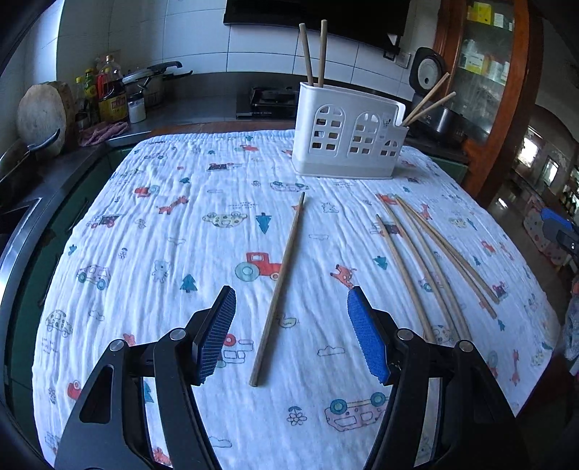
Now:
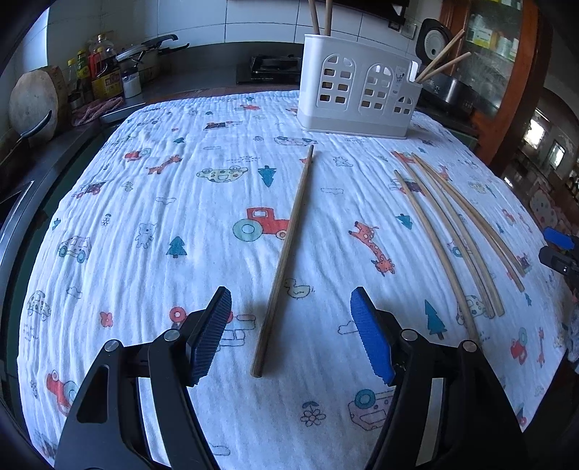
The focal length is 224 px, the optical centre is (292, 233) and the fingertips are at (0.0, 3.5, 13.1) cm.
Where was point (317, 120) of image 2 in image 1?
[309, 166]
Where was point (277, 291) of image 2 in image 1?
[271, 321]
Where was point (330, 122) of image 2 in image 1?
[321, 167]
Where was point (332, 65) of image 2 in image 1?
[324, 115]
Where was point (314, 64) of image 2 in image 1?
[307, 114]
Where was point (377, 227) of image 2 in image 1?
[356, 268]
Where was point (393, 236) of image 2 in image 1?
[368, 276]
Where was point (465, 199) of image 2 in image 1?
[442, 236]
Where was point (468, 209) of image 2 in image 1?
[444, 246]
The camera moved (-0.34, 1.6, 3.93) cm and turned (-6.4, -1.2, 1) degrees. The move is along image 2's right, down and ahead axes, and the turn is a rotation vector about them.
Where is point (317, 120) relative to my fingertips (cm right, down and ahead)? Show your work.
Match in image 1: (309, 166)
Lens distortion: too large to triangulate
Estimated depth ≈ 28.5 cm
Right of the camera ≈ 3.6 cm
Down from the camera ≈ -15.9 cm
From the fingertips = (right, down, depth) - fingertips = (3.6, -15.9, 28.5) - (0.0, 3.5, 13.1) = (3.6, -19.4, 15.4) cm
Is that point where the fingertips would close? no
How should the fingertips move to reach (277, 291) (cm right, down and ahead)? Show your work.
Match in image 1: (271, 321)
Lens distortion: small
With the camera's turn undone = (271, 321) rotated by (6.4, 1.2, -1) degrees = (278, 293)
Disparity in y = 293 - 291 = 2 px, too small to triangulate
Estimated depth ≈ 13.6 cm
Right of the camera = (x - centre x) × depth / focal length = (277 - 292) × 13.6 / 224 = -0.9 cm
Down from the camera = (y - centre y) × depth / focal length = (291 - 233) × 13.6 / 224 = 3.5 cm
From the fingertips = (right, down, depth) - fingertips = (-0.9, 3.5, 13.6) - (0.0, 3.5, 13.1) = (-0.9, 0.0, 0.5) cm
Is that point where the fingertips would close? yes
